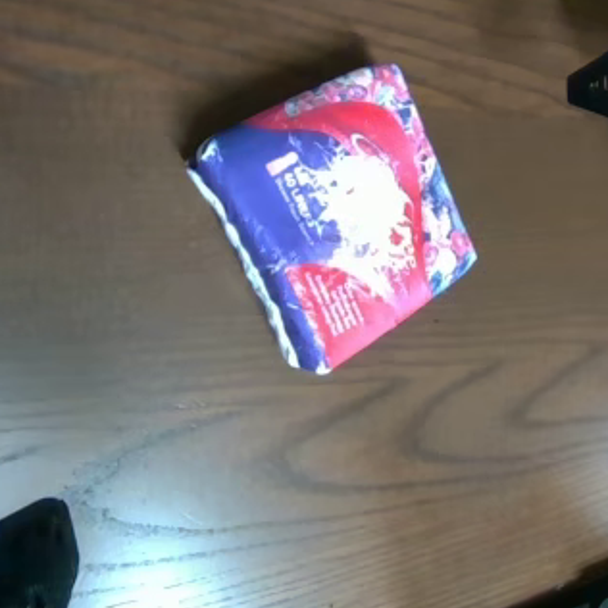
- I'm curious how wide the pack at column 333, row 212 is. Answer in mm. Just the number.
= 122
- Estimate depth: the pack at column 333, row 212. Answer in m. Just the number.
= 0.325
